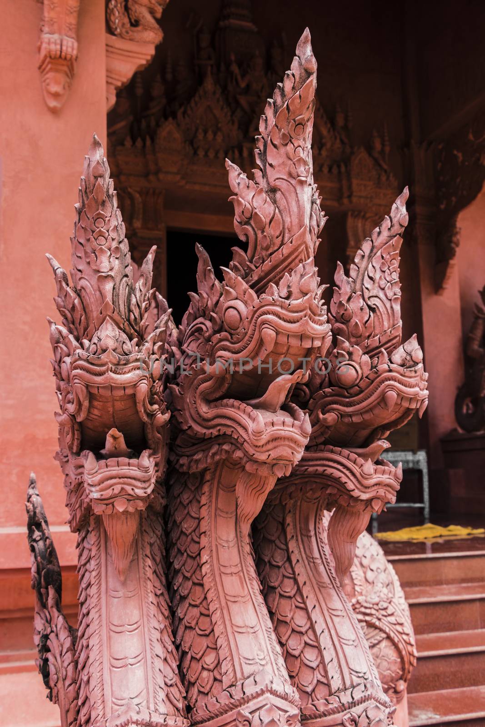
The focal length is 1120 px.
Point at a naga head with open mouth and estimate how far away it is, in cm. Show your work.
Pixel: (258, 300)
Opposite edges: (232, 452), (305, 34)
Span in pixels = √((305 − 232)² + (452 − 34)²) = 424 px
Real span ≈ 113.8 cm
Distance from the camera = focal length × real span ÷ span in pixels = 1120 × 113.8 ÷ 424 = 300.6 cm
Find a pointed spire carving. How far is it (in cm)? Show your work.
Pixel: (281, 181)
Opposite edges: (263, 288), (307, 28)
Span in pixels = √((307 − 263)² + (288 − 28)²) = 264 px
Real span ≈ 70.7 cm
Distance from the camera = focal length × real span ÷ span in pixels = 1120 × 70.7 ÷ 264 = 299.9 cm
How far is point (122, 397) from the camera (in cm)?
288.5
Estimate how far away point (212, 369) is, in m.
3.02
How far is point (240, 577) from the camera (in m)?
3.14
